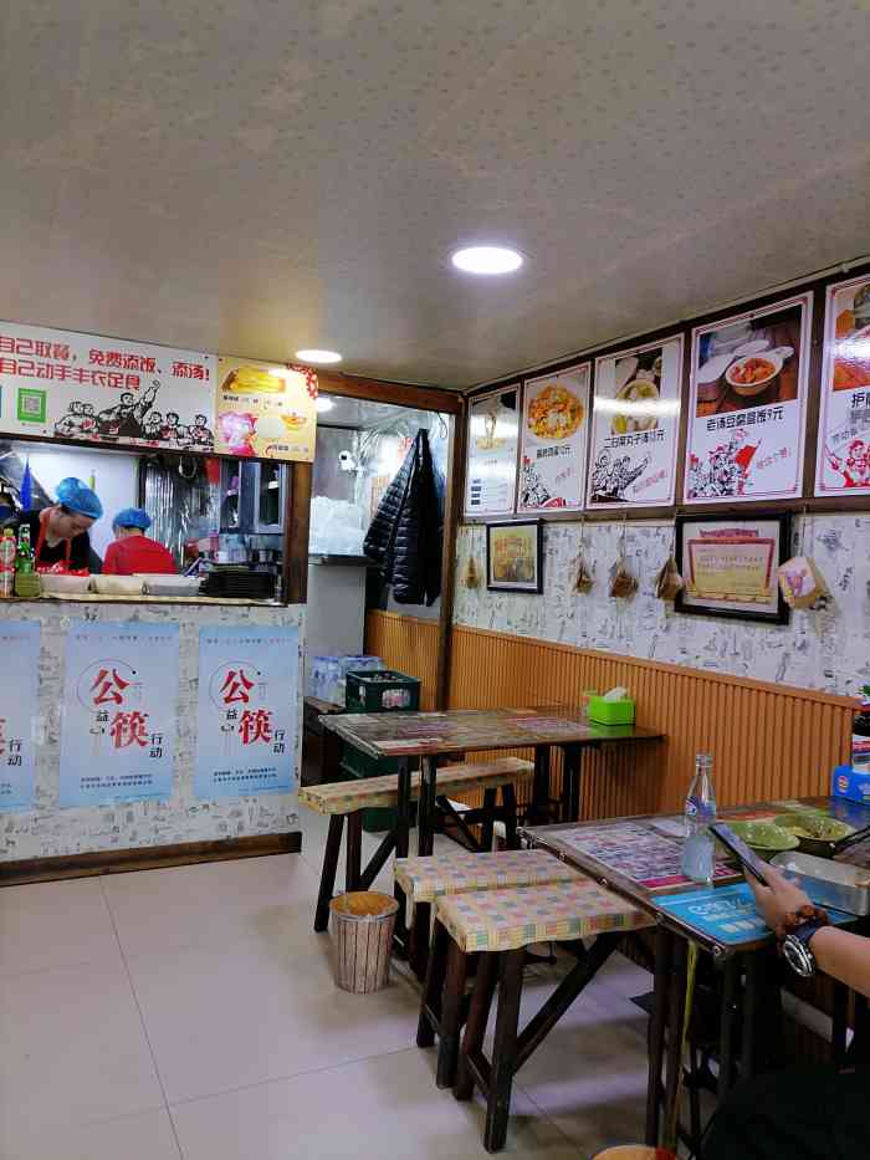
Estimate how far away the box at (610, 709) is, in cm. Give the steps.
Edge pixels: (586, 710), (635, 713)
Real span ≈ 17.0 cm
Span in pixels = √((635 − 586)² + (713 − 710)²) = 49 px
Focal length ≈ 870 px
Depth = focal length × real span / span in pixels = 870 × 17.0 / 49 = 301.8 cm
